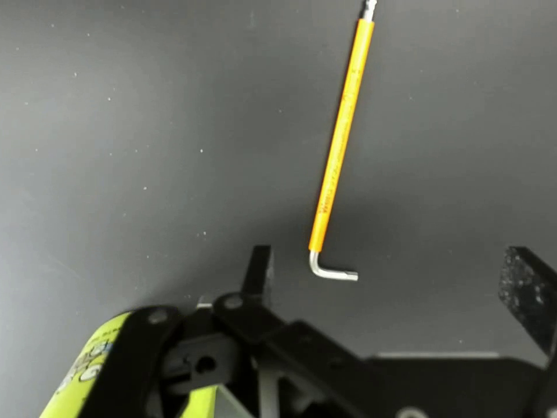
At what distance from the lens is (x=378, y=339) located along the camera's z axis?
11.51 inches

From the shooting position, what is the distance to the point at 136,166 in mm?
243

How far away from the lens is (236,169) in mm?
247

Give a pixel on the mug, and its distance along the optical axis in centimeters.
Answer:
(82, 368), 23.5 centimeters

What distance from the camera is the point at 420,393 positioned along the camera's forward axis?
77 mm

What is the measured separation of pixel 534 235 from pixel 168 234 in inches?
9.35

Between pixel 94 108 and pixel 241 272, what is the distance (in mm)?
124

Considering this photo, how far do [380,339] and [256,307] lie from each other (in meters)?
0.20

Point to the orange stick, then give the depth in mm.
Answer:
(341, 133), 239 mm

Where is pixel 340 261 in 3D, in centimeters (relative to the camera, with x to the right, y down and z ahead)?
(4.0, 3.4, 27.1)

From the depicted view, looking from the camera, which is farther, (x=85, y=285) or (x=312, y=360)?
(x=85, y=285)

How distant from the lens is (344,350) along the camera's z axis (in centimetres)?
8.9

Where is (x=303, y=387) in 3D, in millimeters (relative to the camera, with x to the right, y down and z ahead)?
(5, 35, 84)

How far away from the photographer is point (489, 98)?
243 mm

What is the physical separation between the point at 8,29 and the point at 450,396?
24.7 cm

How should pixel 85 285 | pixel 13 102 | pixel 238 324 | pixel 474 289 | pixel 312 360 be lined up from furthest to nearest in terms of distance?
pixel 474 289, pixel 85 285, pixel 13 102, pixel 238 324, pixel 312 360

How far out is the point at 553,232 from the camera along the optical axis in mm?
275

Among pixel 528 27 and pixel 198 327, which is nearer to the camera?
pixel 198 327

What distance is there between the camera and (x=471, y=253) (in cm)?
27.6
